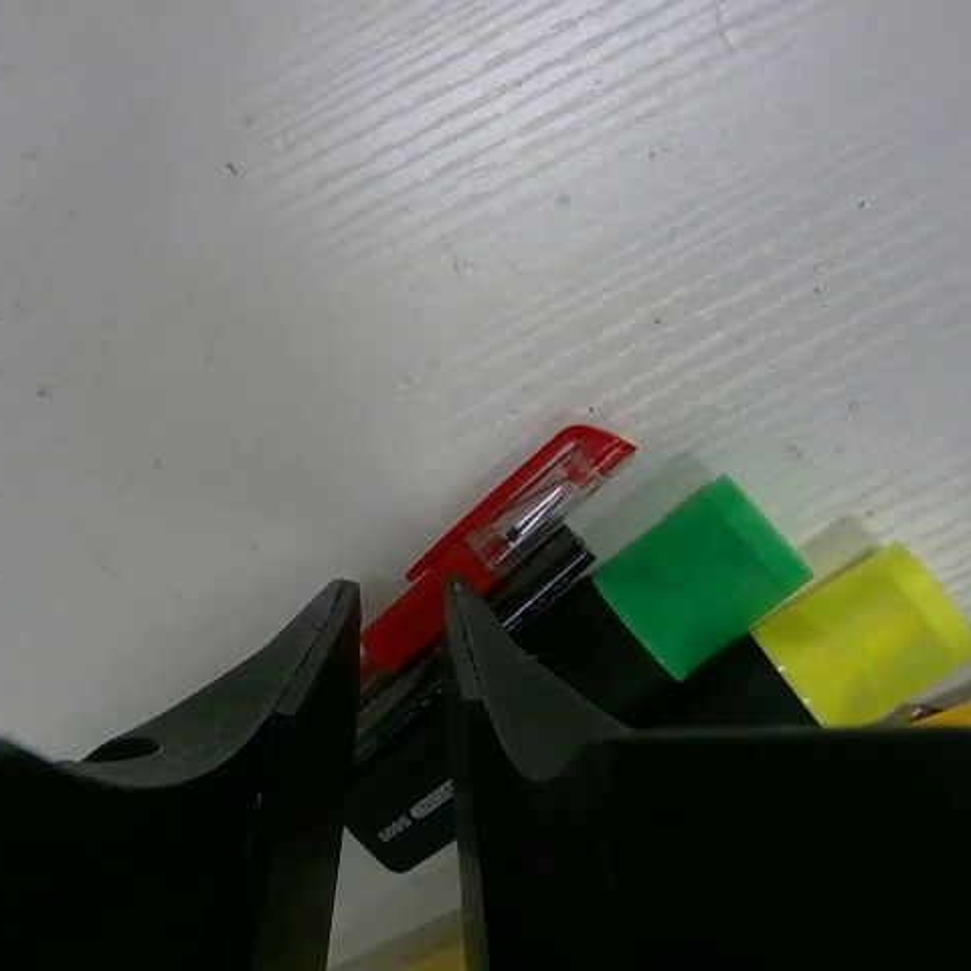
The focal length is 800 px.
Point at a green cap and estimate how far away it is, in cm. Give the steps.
Pixel: (715, 567)
Endpoints: (632, 632), (770, 523)
Apparent span = √((770 - 632)² + (632 - 523)²) = 176 px
Actual span ≈ 3.2 cm
Depth = focal length · actual span / apparent span = 800 · 3.2 / 176 = 14.5 cm
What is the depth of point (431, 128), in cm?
14.9
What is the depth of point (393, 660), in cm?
16.3
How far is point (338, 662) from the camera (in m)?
0.126
